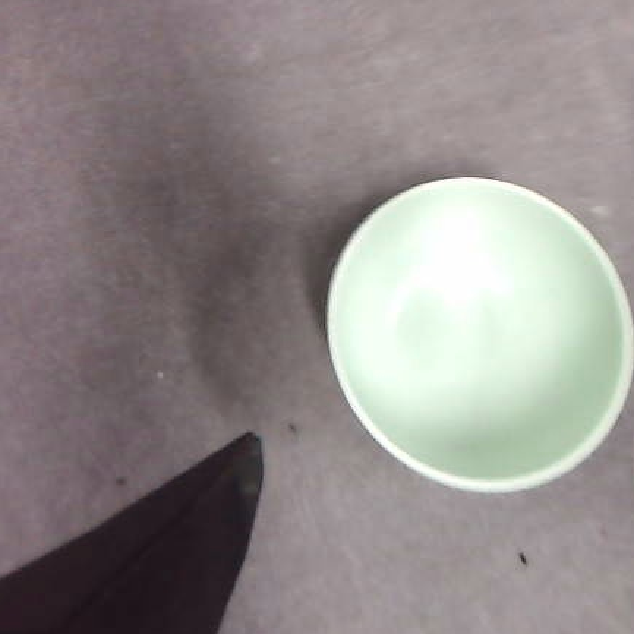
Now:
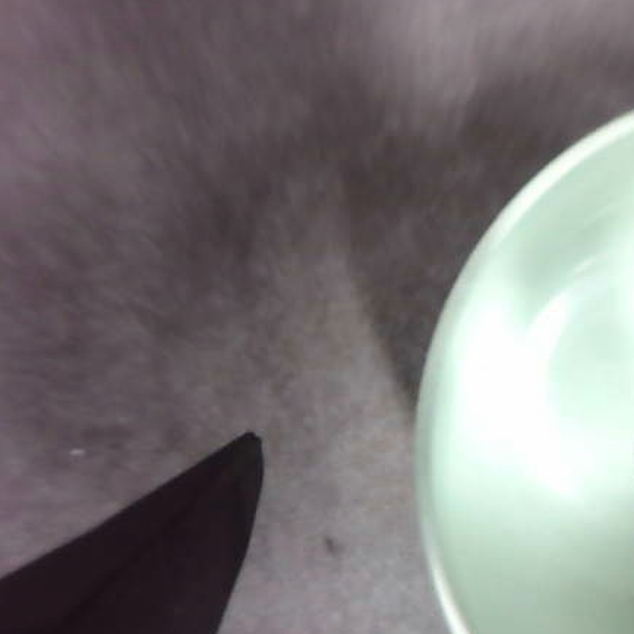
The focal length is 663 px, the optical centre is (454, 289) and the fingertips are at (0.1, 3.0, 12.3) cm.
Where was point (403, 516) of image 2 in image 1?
[331, 413]
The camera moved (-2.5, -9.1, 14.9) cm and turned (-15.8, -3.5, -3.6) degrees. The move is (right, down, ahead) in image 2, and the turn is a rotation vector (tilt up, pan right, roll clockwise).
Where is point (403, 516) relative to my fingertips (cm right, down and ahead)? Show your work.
Same point in image 1: (331, 413)
Lens distortion: small
Corrected for the turn = (331, 413) rotated by (15.8, 3.5, 3.6) degrees = (372, 222)
Disparity in y = 222 − 516 = -294 px
Pixels from centre = 222 − 289 = -67 px
Depth = (focal length × move down − pixels from centre × move ahead) / disparity = (663 × (-9.1) − (-67) × 14.9) / (-294) = (-6033.3 − (-998.3)) / (-294) = -5035 / (-294) = 17.1 cm
Right of the camera = (x − centre x) × depth / focal length = (403 − 454) × 17.1 / 663 = -1.3 cm
Down from the camera = (y − centre y) × depth / focal length = (516 − 289) × 17.1 / 663 = 5.9 cm
Offset = (right, down, depth) − fingertips = (-1.3, 5.9, 17.1) − (0.1, 3.0, 12.3) = (-1.4, 2.9, 4.8) cm
Between the fingers? no
